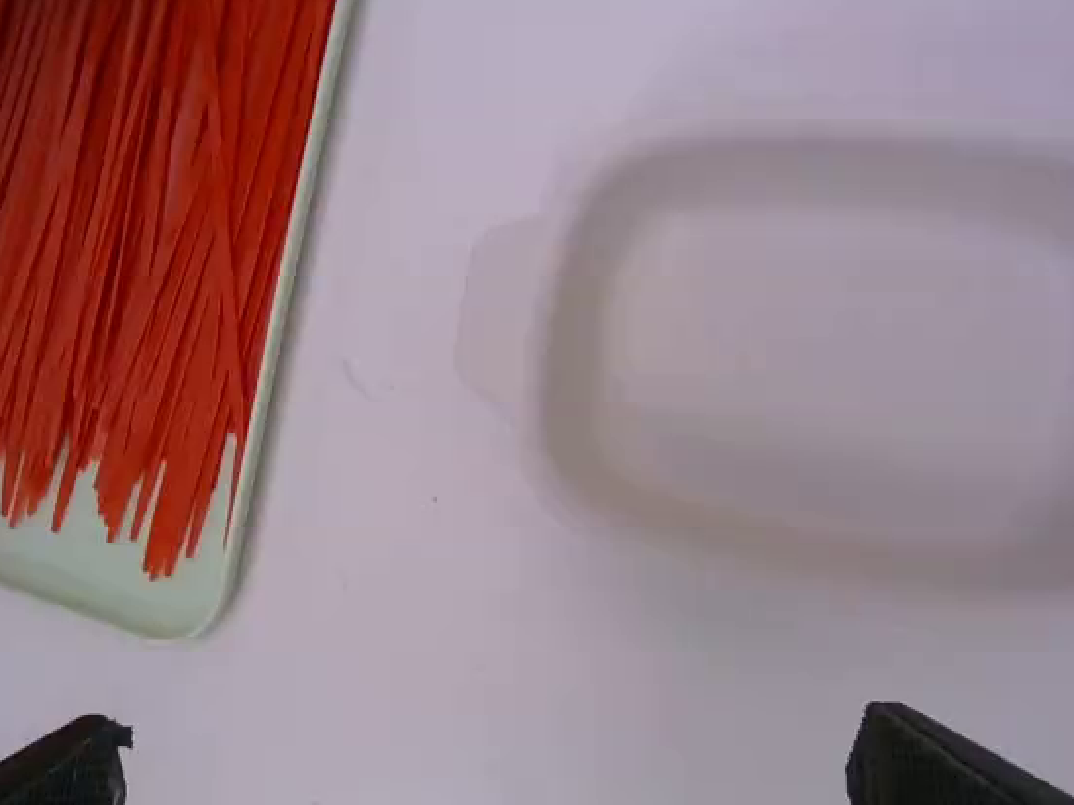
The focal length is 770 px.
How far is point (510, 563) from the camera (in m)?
0.30
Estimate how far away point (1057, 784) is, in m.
0.25
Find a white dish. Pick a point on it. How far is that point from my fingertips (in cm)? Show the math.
Where the fingertips would meet: at (492, 754), depth ≈ 9.5 cm
White dish: at (837, 347), depth ≈ 26.2 cm
Ahead = object depth - fingertip depth = 26.2 - 9.5 = 16.7 cm
Right of the fingertips ≈ 12.0 cm
Down from the fingertips ≈ -7.8 cm
Total distance = √(ahead² + right² + down²) = √(16.7² + 12.0² + (-7.8)²) = 22.0 cm
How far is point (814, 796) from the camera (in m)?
0.27
